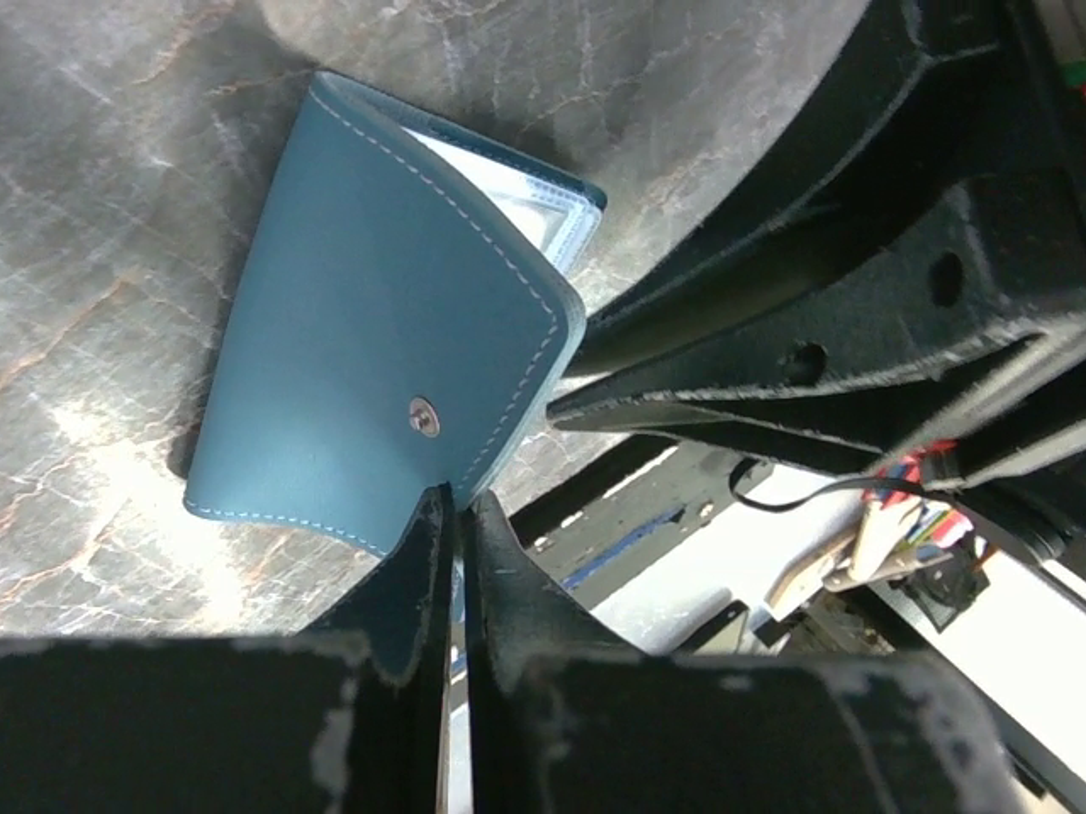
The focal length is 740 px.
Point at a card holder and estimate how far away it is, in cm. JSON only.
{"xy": [406, 329], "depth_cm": 12.8}
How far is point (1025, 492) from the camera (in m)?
0.323
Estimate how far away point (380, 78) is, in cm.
14.1
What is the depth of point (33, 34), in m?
0.106
